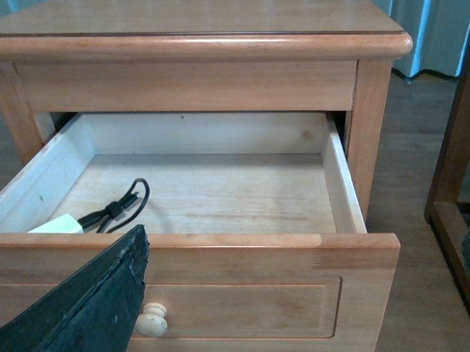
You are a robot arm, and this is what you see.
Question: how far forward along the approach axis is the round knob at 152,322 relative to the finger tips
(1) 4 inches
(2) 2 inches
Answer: (1)

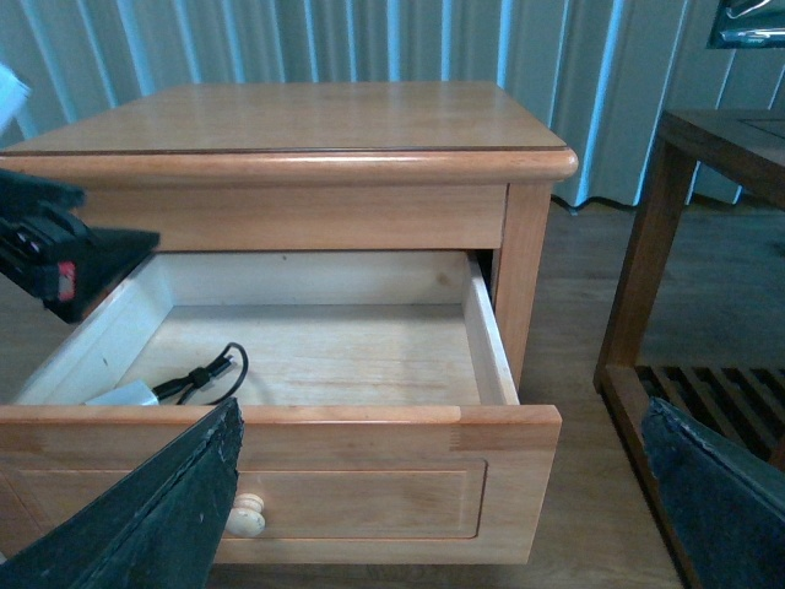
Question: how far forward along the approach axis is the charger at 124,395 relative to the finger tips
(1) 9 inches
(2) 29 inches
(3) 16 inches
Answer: (1)

